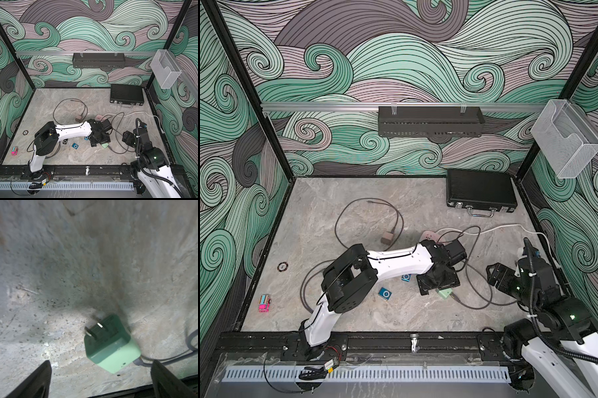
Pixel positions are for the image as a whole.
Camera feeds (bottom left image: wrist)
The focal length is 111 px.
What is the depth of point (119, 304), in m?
0.11
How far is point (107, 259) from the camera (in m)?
0.09
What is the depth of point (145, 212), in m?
0.08
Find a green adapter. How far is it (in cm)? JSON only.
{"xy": [112, 344], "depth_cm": 9.3}
